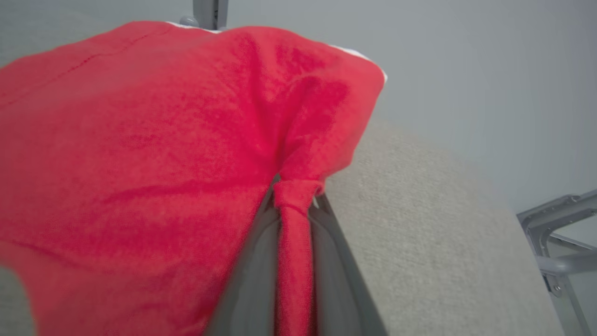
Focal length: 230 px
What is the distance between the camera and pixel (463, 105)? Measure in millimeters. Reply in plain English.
The z-distance from the camera to pixel (463, 105) is 479 millimeters.

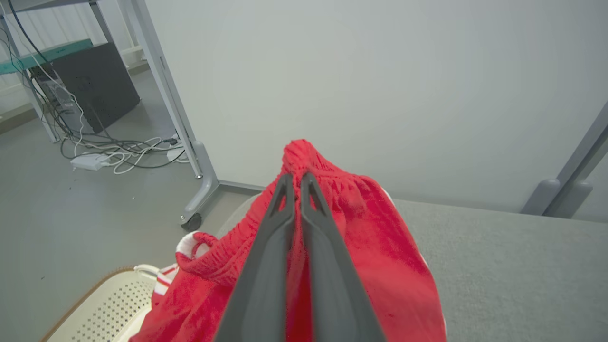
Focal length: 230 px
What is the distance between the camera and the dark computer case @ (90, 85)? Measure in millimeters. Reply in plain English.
The z-distance from the camera to the dark computer case @ (90, 85) is 1360 millimeters.

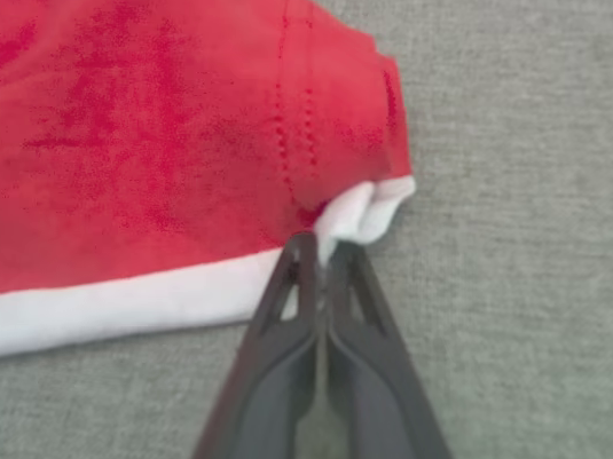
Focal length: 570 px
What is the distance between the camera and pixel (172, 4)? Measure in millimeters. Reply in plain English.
The z-distance from the camera to pixel (172, 4) is 105 millimeters.

